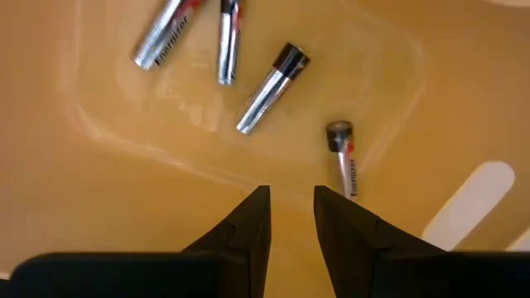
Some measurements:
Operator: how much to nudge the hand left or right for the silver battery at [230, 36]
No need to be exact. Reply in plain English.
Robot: The side offset from the fingertips to the silver battery at [230, 36] works out to 0.03m to the left.
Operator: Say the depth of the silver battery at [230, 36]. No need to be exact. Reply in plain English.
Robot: The image puts the silver battery at [230, 36] at a depth of 0.13m.
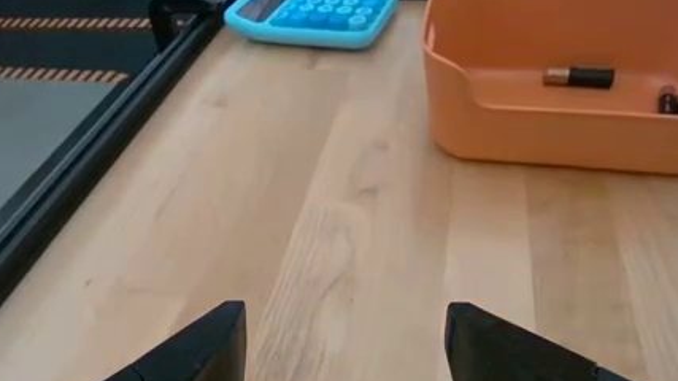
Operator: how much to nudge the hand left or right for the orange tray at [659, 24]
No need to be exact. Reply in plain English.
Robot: The side offset from the fingertips to the orange tray works out to 0.24m to the right.
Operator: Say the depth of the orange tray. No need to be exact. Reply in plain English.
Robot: The image puts the orange tray at a depth of 0.37m.
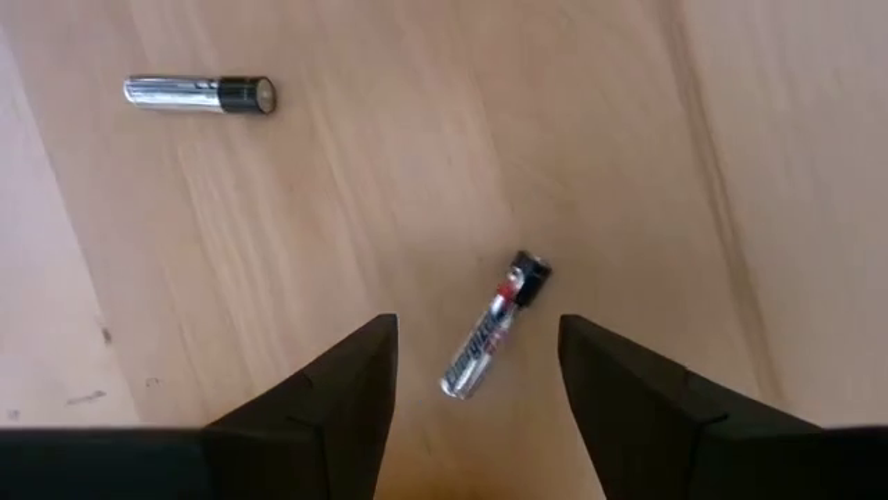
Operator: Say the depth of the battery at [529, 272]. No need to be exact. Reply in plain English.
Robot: The image puts the battery at [529, 272] at a depth of 0.12m.
